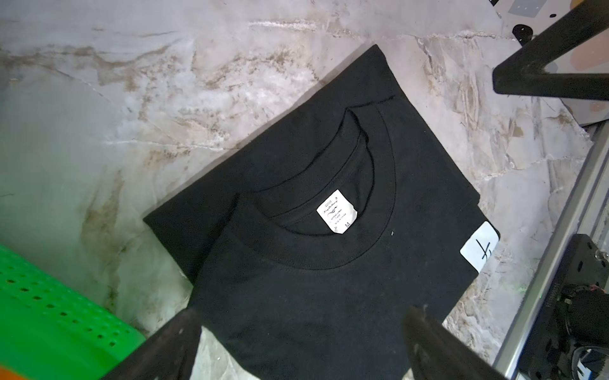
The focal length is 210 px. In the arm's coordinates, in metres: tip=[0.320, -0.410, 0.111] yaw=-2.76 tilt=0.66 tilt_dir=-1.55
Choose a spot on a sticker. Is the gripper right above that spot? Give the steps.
Sticker: pixel (337, 211)
Spot straight below the gripper: (275, 278)
Offset right in the image: about 0.057 m
Offset up in the image: about 0.050 m
Image right, in the arm's axes = (cos(yaw), sin(yaw)) = (cos(-2.76), sin(-2.76)) = (-0.928, -0.372)
Image up, in the arm's axes = (-sin(yaw), cos(yaw)) = (0.372, -0.928)
Move = offset right * image right + offset up * image up = 0.057 * (-0.928, -0.372) + 0.050 * (0.372, -0.928) = (-0.034, -0.068) m
New position = tip + move = (0.320, -0.410) + (-0.034, -0.068) = (0.286, -0.478) m
Distance to move = sqrt((-0.034)^2 + (-0.068)^2) = 0.076 m
Lined up (within 0.02 m)? 0.076 >= 0.02, so no
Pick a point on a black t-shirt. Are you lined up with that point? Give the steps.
Black t-shirt: pixel (303, 294)
Spot straight below the gripper: (275, 278)
Offset right in the image: about 0.024 m
Offset up in the image: about -0.014 m
Image right, in the arm's axes = (cos(yaw), sin(yaw)) = (cos(-2.76), sin(-2.76)) = (-0.928, -0.372)
Image up, in the arm's axes = (-sin(yaw), cos(yaw)) = (0.372, -0.928)
Move = offset right * image right + offset up * image up = 0.024 * (-0.928, -0.372) + (-0.014) * (0.372, -0.928) = (-0.027, 0.004) m
New position = tip + move = (0.320, -0.410) + (-0.027, 0.004) = (0.293, -0.406) m
Distance to move = sqrt((-0.027)^2 + 0.004^2) = 0.027 m
Lined up (within 0.02 m)? 0.027 >= 0.02, so no
